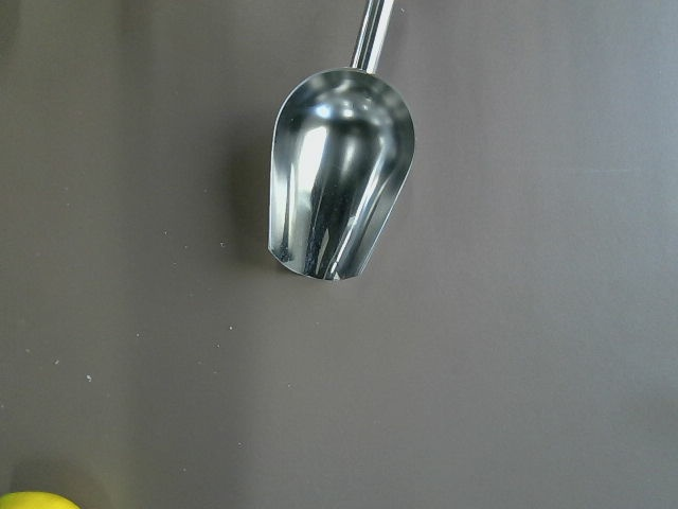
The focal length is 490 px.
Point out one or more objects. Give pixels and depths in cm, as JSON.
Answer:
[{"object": "metal scoop", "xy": [339, 175], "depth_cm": 34.4}]

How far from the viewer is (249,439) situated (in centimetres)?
36.3

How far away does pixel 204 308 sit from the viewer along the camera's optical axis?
1.199 ft

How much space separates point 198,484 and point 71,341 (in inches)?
5.59

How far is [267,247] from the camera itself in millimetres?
366

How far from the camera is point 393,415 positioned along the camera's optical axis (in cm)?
36.2

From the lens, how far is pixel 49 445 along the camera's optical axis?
0.364 meters

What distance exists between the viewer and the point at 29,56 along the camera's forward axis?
37.0 cm

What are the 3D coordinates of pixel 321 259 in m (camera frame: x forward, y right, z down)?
(0.350, -0.013, 0.005)

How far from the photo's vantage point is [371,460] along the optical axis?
362 millimetres

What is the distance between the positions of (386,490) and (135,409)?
0.641 ft

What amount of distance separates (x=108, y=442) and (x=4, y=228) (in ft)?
0.586

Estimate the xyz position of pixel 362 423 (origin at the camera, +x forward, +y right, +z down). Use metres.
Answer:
(0.362, 0.017, 0.126)

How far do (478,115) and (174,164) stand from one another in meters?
0.231

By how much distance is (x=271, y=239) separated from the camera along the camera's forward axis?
1.123ft

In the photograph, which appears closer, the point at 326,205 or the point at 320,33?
the point at 326,205
